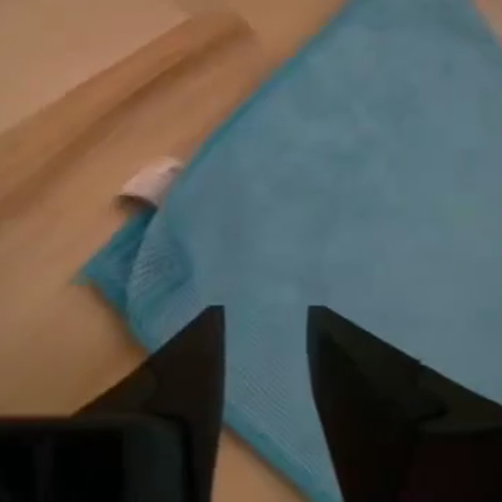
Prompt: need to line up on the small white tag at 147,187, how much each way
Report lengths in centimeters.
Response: The offset is 4.1 cm to the left and 1.9 cm up.

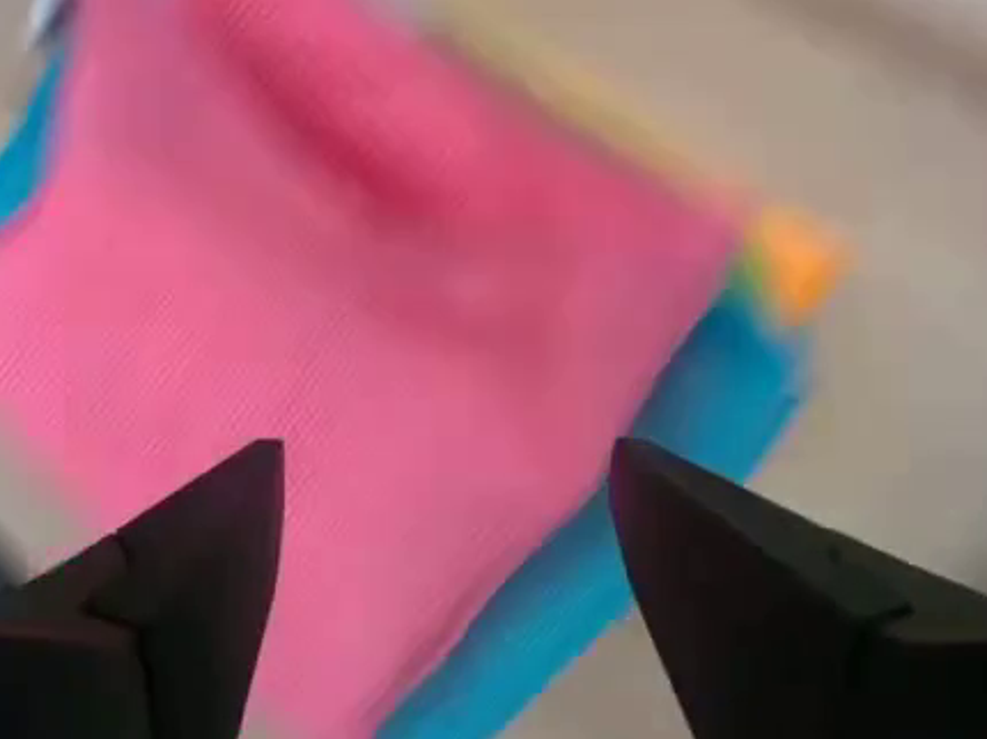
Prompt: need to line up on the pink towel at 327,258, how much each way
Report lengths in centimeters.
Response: The offset is 2.6 cm to the left and 1.2 cm up.

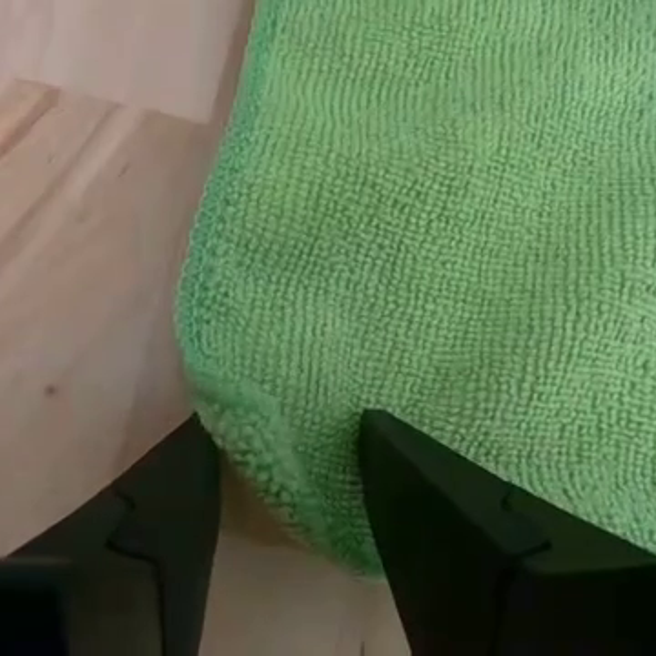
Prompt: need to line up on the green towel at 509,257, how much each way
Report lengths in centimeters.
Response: The offset is 4.4 cm to the right and 2.7 cm up.

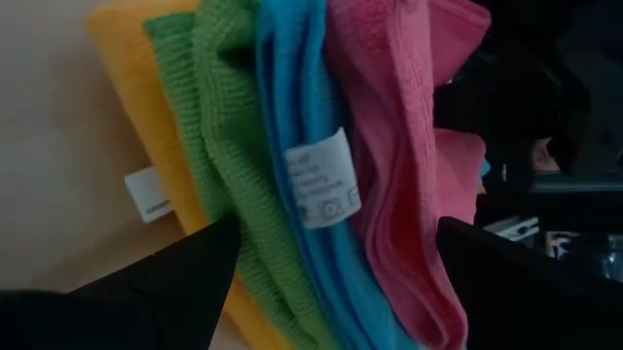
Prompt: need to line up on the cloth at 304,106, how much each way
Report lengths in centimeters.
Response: The offset is 1.3 cm to the left and 4.4 cm up.

